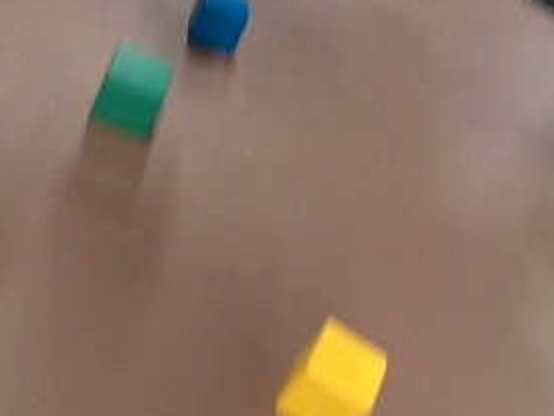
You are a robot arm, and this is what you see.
How wide does the green block at (130, 101) measure?
about 49 mm
What is the depth value of the blue block at (219, 17)?
about 791 mm
